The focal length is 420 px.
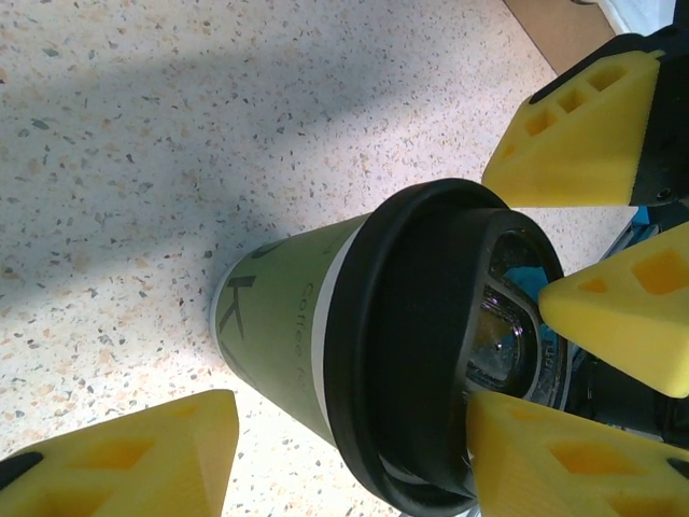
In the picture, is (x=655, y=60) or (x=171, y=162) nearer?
(x=655, y=60)

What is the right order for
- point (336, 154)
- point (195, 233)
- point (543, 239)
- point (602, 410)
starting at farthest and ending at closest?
1. point (602, 410)
2. point (336, 154)
3. point (195, 233)
4. point (543, 239)

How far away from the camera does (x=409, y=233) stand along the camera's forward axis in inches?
3.77

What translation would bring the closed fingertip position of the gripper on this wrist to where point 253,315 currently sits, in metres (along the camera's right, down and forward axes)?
(-0.030, -0.016, 0.039)

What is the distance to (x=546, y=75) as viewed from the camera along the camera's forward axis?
38.6cm

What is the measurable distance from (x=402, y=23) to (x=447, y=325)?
24.3cm

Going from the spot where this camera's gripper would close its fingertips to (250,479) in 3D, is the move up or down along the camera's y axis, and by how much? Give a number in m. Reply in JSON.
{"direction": "down", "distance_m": 0.067}

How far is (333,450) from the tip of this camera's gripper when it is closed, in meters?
0.142

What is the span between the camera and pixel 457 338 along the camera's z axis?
79 mm

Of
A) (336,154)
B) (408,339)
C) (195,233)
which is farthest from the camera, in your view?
(336,154)

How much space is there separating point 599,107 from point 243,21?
6.11 inches

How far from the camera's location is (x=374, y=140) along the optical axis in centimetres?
24.4

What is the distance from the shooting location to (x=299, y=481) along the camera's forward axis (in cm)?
20.5

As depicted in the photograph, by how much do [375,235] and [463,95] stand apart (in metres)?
0.251

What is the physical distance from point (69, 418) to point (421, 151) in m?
0.230

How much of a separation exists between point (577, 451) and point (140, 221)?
15.9cm

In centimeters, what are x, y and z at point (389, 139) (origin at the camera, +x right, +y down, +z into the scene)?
(2.7, -7.1, 25.3)

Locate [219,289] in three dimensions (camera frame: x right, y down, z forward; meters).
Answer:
(-0.052, 0.013, 0.175)

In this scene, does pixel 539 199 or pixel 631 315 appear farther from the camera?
pixel 539 199

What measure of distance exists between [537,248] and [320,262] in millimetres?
59

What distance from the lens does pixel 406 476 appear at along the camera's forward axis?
96 millimetres

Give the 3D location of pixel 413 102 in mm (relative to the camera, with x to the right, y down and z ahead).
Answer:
(45, -99, 268)

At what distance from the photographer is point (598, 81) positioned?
5.53 inches

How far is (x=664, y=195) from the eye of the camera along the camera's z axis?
0.163m

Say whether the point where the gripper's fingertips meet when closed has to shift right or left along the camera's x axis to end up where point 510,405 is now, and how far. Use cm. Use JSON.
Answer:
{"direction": "right", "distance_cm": 3.1}

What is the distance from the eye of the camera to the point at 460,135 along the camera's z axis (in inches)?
11.72

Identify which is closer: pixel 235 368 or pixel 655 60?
pixel 655 60
